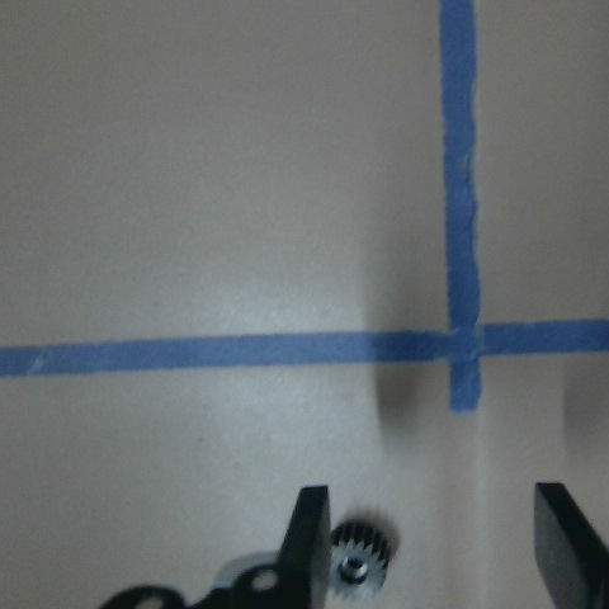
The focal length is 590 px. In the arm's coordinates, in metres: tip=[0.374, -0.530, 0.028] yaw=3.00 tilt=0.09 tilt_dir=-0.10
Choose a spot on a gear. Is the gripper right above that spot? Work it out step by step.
Gear: at (360, 548)
Where the gripper would land: (432, 472)
Gap right in the image ~ -0.024 m
Gap up in the image ~ -0.024 m
Image right, in the arm's axes = (cos(yaw), sin(yaw)) = (cos(3.00), sin(3.00)) = (-0.990, 0.141)
Image up, in the arm's axes = (-sin(yaw), cos(yaw)) = (-0.141, -0.990)
Move = gap right * image right + gap up * image up = -0.024 * (-0.990, 0.141) + (-0.024) * (-0.141, -0.990) = (0.027, 0.020) m
New position = tip + move = (0.374, -0.530) + (0.027, 0.020) = (0.401, -0.510) m
Length of the move = sqrt(0.027**2 + 0.020**2) = 0.034 m
Lined up (within 0.02 m)? 0.034 >= 0.02, so no
